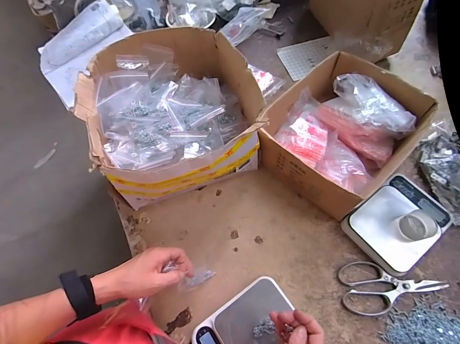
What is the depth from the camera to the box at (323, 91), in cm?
60.6
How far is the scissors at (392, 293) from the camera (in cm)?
50.8
